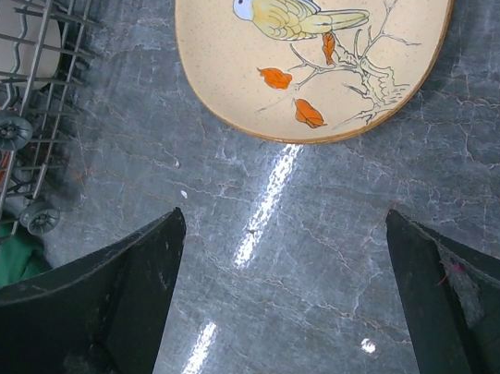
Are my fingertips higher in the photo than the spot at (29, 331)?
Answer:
yes
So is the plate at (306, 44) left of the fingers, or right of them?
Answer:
right
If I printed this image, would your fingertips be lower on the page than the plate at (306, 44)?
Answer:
yes
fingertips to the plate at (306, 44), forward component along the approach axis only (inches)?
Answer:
6.0
